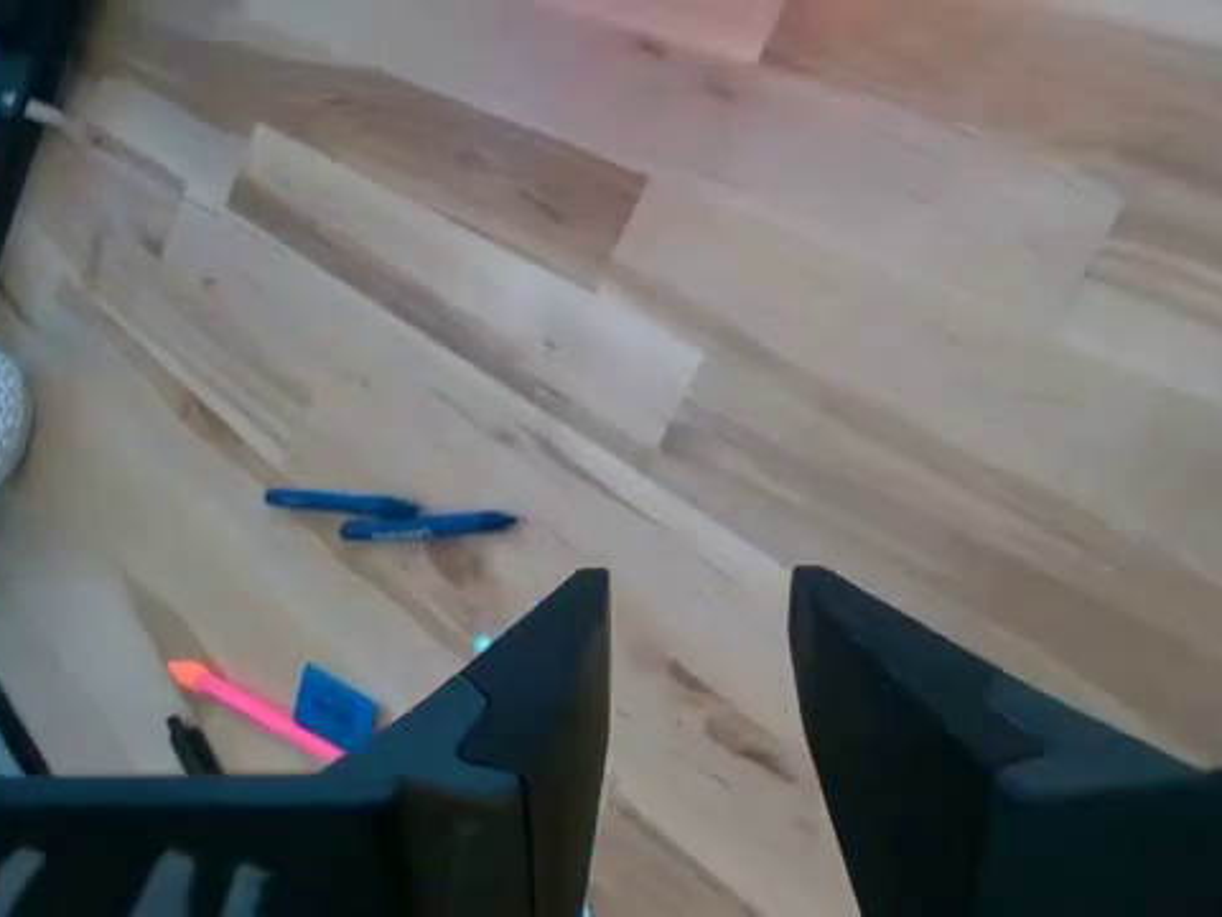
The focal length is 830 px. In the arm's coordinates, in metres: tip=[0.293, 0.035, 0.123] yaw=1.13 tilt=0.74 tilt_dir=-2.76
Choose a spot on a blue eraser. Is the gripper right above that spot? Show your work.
Blue eraser: at (337, 711)
Going straight down, the gripper lands at: (953, 579)
Gap right in the image ≈ -0.233 m
Gap up in the image ≈ -0.056 m
Image right, in the arm's axes = (cos(yaw), sin(yaw)) = (cos(1.13), sin(1.13)) = (0.427, 0.904)
Image up, in the arm's axes = (-sin(yaw), cos(yaw)) = (-0.904, 0.427)
Move = gap right × image right + gap up × image up = -0.233 × (0.427, 0.904) + (-0.056) × (-0.904, 0.427) = (-0.049, -0.235) m
Target = tip + move = (0.293, 0.035) + (-0.049, -0.235) = (0.244, -0.200) m
Distance to move = √((-0.049)² + (-0.235)²) = 0.240 m
Lined up (within 0.02 m)? 0.240 ≥ 0.02, so no
